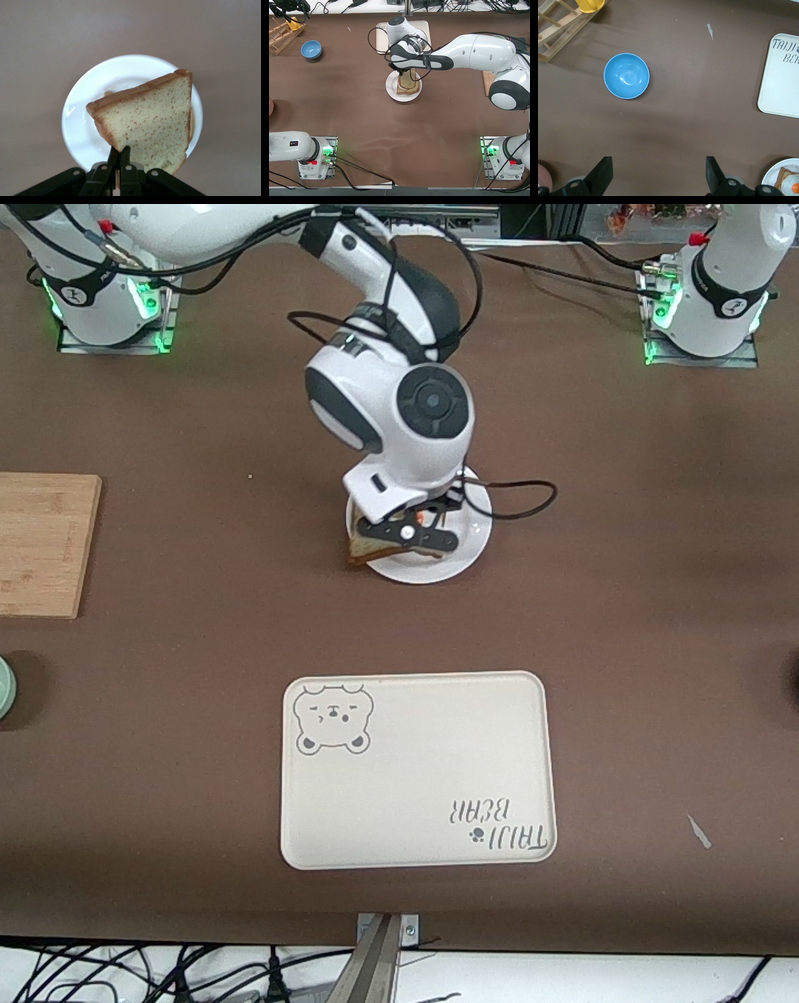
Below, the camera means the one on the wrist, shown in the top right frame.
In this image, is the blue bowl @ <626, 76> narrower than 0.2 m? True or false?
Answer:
true
